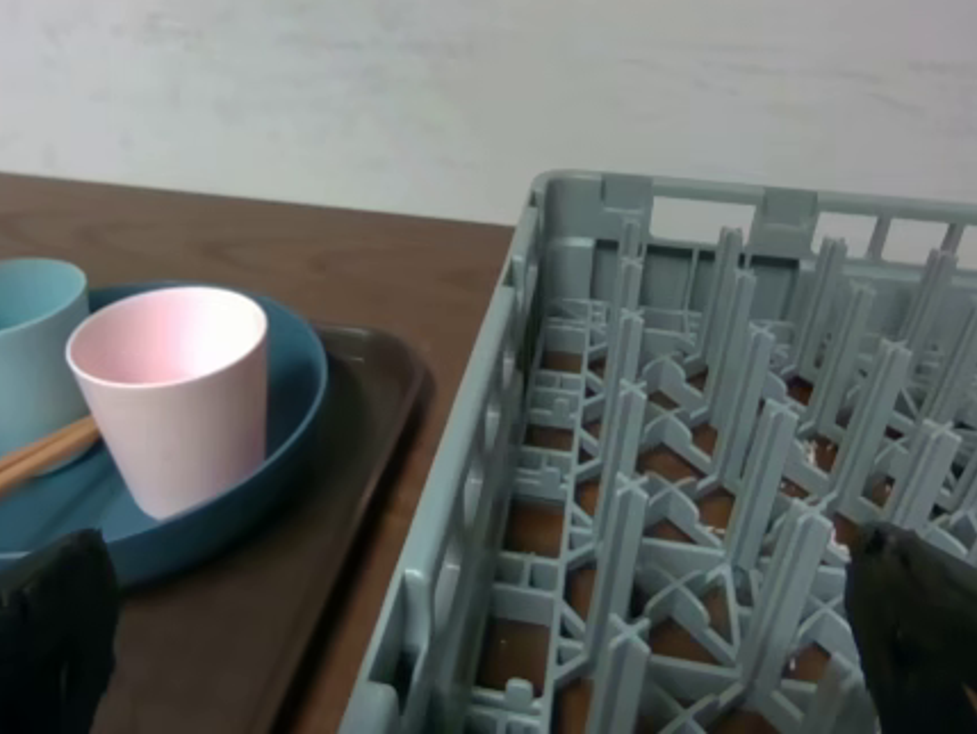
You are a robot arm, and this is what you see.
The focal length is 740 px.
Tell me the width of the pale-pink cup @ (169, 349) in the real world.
The pale-pink cup @ (169, 349) has a width of 2.7 in.
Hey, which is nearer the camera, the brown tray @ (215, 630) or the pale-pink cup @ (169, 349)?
Comparing the brown tray @ (215, 630) with the pale-pink cup @ (169, 349), the nearer to the camera is the brown tray.
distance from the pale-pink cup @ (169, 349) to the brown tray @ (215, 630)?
Measured in 3D, the distance from the pale-pink cup @ (169, 349) to the brown tray @ (215, 630) is 4.7 in.
